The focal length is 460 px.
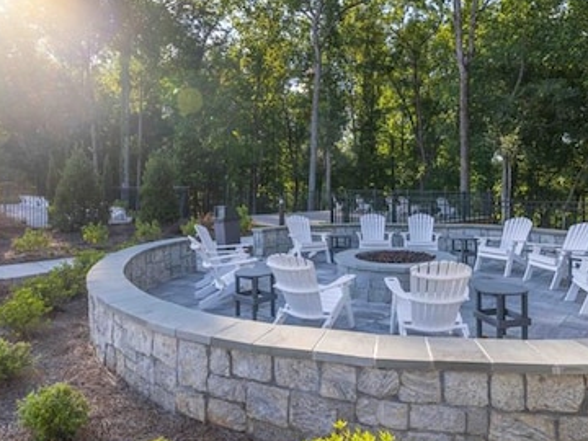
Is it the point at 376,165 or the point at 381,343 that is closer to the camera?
the point at 381,343

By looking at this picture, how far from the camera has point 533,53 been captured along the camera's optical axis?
14.4 meters

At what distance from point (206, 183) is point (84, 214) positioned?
640 cm

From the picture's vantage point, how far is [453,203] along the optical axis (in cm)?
1157

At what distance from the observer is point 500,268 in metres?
7.56

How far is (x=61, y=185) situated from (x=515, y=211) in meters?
11.4

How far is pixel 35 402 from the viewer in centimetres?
280

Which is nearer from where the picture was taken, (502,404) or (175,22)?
(502,404)

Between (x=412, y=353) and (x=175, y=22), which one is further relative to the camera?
(x=175, y=22)

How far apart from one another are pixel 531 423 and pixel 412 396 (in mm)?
611

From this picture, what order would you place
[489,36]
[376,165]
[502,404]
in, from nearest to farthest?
[502,404] < [489,36] < [376,165]

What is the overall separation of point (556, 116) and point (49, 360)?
642 inches

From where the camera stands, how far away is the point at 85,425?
2.91 meters

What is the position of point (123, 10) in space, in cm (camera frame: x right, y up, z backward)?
(-647, 801, -1718)

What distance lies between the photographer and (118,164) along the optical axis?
2241 centimetres

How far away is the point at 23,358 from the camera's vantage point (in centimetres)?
366

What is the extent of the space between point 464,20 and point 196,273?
587 inches

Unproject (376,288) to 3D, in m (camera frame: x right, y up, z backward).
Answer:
(1.02, -0.81, -5.74)

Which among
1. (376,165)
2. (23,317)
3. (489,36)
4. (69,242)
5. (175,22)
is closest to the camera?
(23,317)

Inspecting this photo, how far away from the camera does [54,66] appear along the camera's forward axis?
2040 cm

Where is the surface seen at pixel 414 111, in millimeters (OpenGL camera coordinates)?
(5935, 5395, -22328)

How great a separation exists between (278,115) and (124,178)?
7.99m

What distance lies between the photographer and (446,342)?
2.78 m
